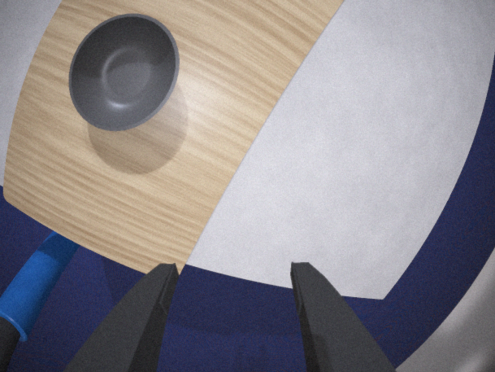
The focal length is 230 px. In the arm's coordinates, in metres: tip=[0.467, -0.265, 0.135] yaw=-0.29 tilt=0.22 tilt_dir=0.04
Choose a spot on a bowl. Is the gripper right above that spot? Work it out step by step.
Bowl: at (123, 72)
Where the gripper would land: (218, 199)
Gap right in the image ≈ -0.076 m
Gap up in the image ≈ 0.129 m
Image right, in the arm's axes = (cos(yaw), sin(yaw)) = (cos(-0.29), sin(-0.29)) = (0.958, -0.286)
Image up, in the arm's axes = (-sin(yaw), cos(yaw)) = (0.286, 0.958)
Move = gap right × image right + gap up × image up = -0.076 × (0.958, -0.286) + 0.129 × (0.286, 0.958) = (-0.036, 0.145) m
Goal = tip + move = (0.467, -0.265) + (-0.036, 0.145) = (0.431, -0.120) m
Distance to move = √((-0.036)² + 0.145²) = 0.149 m
Lined up (within 0.02 m)? 0.149 ≥ 0.02, so no
